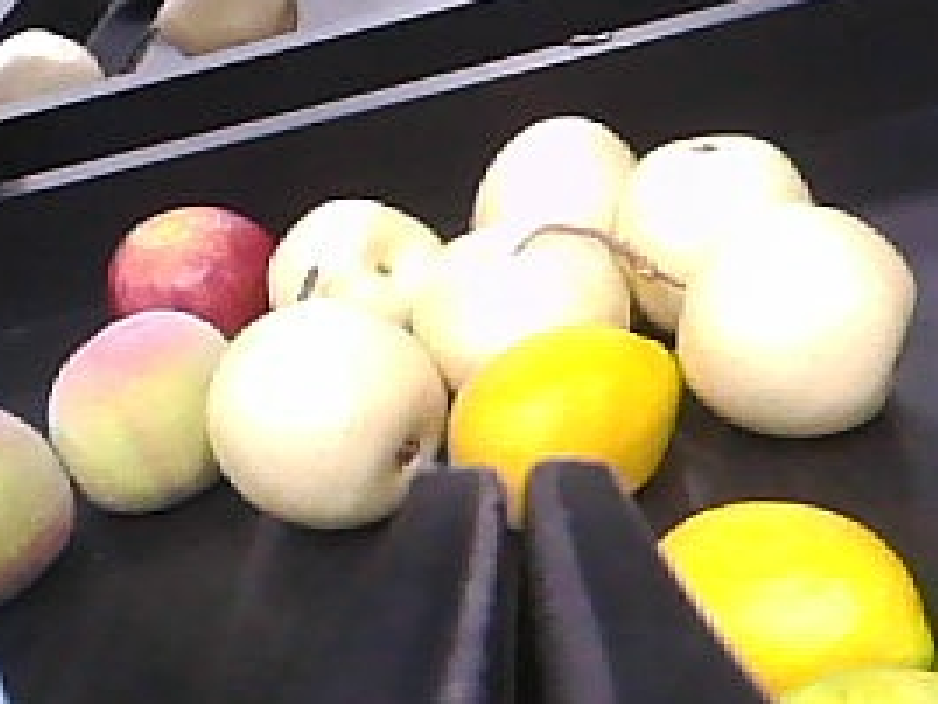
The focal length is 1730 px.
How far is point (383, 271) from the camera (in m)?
0.705
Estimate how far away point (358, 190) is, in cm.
84.7
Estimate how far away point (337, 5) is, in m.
1.207
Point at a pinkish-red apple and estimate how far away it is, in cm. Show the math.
Position in the image: (131, 390)
Endpoints: (125, 513), (141, 314)
Apparent size = √((141 - 125)² + (513 - 314)²) = 200 px
Actual size ≈ 7.8 cm
Depth = focal length × actual size / apparent size = 1730 × 7.8 / 200 = 67.5 cm
